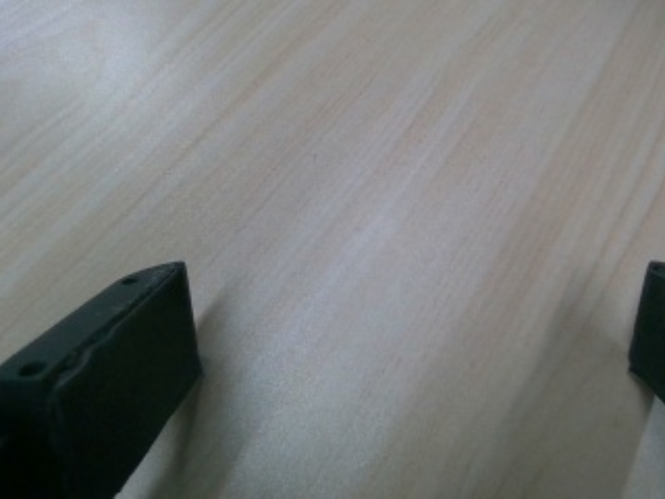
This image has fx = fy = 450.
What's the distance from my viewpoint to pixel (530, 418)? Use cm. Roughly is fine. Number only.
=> 9
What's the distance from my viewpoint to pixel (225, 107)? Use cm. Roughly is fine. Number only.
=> 13
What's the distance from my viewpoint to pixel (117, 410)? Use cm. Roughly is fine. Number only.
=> 7
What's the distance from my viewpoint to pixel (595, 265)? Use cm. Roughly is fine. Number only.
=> 10
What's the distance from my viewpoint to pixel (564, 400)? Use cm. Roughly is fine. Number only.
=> 9
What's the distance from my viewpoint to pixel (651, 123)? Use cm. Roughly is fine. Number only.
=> 12
